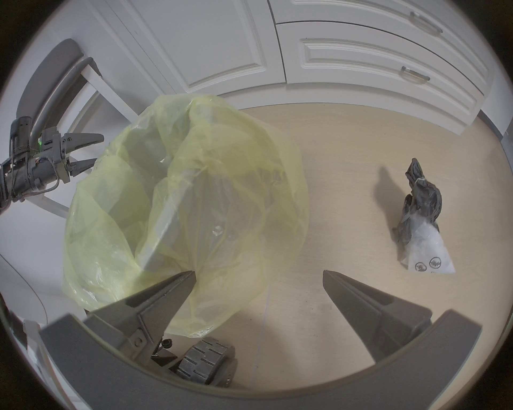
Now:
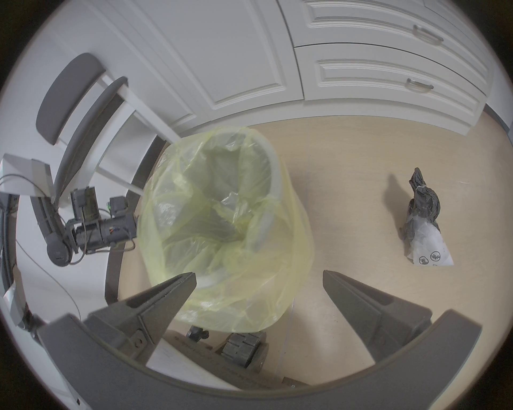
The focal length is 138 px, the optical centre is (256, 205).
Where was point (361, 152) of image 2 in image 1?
[349, 141]
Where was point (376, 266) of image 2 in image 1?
[364, 272]
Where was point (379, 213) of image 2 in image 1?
[369, 210]
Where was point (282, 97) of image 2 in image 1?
[261, 79]
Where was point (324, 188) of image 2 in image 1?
[304, 179]
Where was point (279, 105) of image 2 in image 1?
[259, 88]
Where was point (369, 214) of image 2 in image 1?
[356, 211]
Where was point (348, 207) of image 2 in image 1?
[332, 202]
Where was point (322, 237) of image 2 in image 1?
[301, 237]
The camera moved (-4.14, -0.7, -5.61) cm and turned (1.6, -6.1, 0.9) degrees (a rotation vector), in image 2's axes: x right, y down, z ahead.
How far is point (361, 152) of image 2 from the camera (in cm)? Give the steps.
Match in image 1: (349, 141)
Lens distortion: too large to triangulate
Depth by eye ≈ 34.1 cm
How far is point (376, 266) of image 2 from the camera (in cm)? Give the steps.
Match in image 1: (364, 272)
Lens distortion: too large to triangulate
Depth by eye ≈ 23.6 cm
